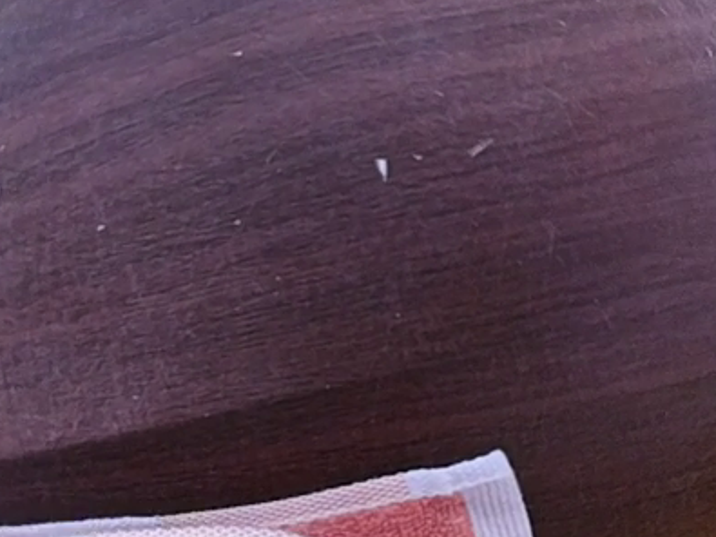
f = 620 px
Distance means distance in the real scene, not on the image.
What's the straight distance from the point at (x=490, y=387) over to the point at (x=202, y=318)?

around 67 mm

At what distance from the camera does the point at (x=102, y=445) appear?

around 135 mm

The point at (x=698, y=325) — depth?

around 129 mm

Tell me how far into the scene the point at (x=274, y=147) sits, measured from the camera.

around 145 mm

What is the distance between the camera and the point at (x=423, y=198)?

around 139 mm

